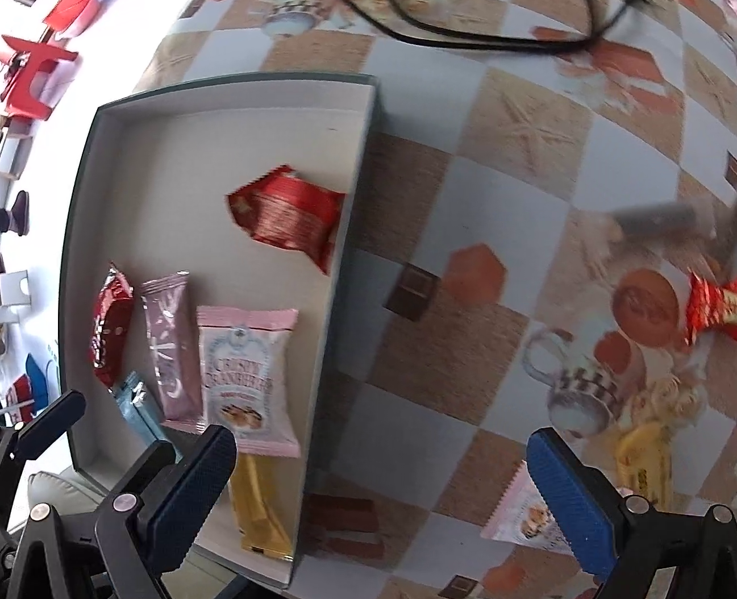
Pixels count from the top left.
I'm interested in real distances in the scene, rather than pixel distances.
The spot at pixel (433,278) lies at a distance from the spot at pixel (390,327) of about 3.2 centimeters.
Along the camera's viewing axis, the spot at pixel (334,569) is 19.0 centimeters out.
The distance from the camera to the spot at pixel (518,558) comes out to 16.4 centimeters.
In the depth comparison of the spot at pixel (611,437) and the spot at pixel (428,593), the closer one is the spot at pixel (611,437).
